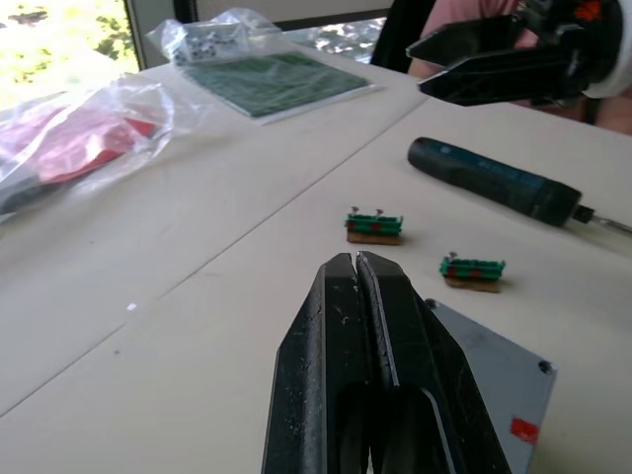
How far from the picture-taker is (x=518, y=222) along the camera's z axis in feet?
1.22

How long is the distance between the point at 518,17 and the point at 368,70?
0.45 m

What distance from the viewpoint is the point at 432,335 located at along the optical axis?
0.222 ft

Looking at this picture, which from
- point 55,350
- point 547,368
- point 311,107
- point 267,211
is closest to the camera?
point 547,368

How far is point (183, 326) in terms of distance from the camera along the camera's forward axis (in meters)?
0.27

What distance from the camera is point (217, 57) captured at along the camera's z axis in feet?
2.11

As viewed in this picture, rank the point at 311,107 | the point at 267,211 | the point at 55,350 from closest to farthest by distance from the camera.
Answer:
the point at 55,350
the point at 267,211
the point at 311,107

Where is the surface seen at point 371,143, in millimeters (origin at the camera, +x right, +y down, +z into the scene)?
(68, -114, 479)

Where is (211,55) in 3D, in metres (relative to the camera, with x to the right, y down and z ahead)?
(-0.173, -0.298, 0.637)

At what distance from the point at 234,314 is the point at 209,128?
28.8 centimetres

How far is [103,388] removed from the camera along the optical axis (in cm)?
23.1

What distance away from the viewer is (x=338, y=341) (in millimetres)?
63

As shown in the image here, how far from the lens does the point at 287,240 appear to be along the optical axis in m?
0.34

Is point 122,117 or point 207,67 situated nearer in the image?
point 122,117

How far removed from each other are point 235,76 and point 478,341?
21.77 inches

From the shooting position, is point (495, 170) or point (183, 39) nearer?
point (495, 170)

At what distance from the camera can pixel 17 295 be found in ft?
0.91

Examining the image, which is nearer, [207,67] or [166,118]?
[166,118]

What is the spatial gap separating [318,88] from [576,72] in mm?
433

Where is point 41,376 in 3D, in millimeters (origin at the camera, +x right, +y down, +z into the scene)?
(-168, 85, 234)

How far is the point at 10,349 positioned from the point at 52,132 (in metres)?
0.25

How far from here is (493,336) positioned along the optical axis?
20.2 centimetres

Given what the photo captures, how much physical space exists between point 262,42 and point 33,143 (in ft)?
1.42
